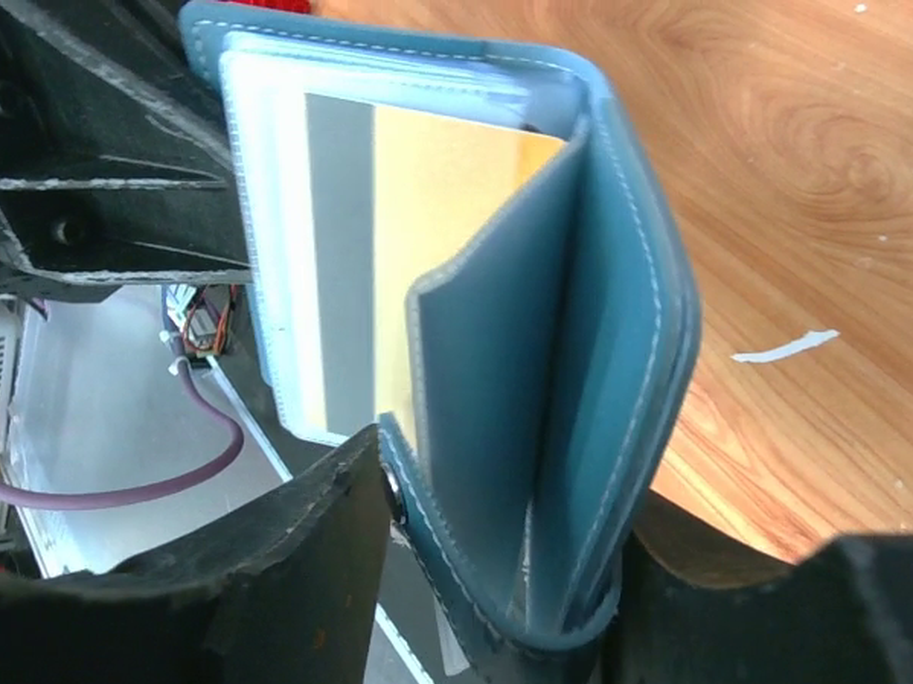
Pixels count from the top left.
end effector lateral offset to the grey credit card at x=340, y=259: left by 29 mm
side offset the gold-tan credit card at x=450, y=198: left by 5 mm
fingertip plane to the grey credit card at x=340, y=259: 23 mm
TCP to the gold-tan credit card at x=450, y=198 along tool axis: 26 mm
